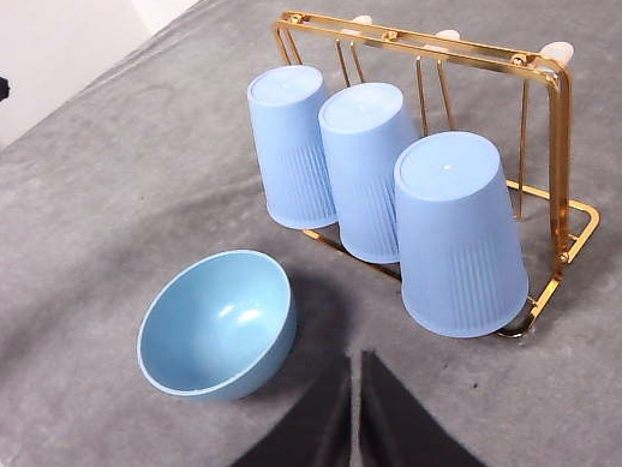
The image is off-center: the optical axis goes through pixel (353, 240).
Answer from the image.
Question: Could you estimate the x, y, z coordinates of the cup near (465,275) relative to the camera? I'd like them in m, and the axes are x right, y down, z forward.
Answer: (0.062, 0.019, 0.299)

